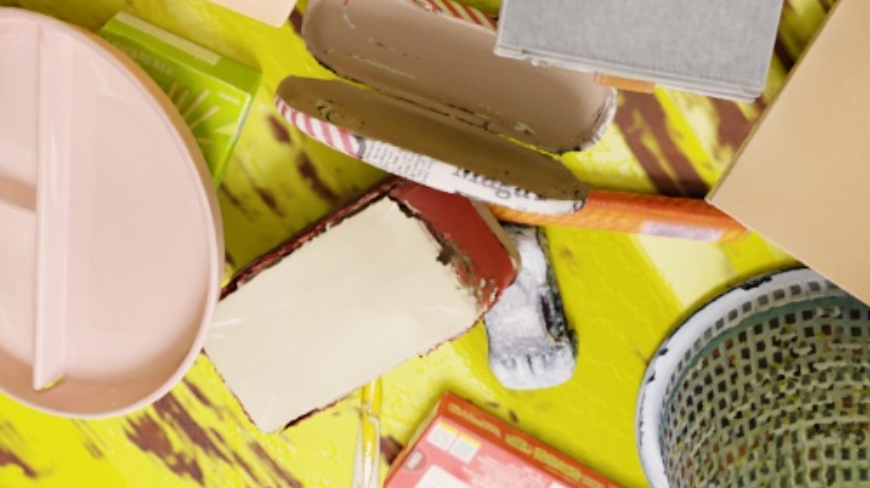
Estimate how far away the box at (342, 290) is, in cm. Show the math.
Edge pixels: (220, 379), (492, 217)
Actual size ~ 16.4 cm
Size in pixels = sqrt((492 - 220)**2 + (379 - 217)**2) = 317 px
Focal length ~ 1600 px
Distance from the camera = focal length * actual size / size in pixels = 1600 * 16.4 / 317 = 82.8 cm
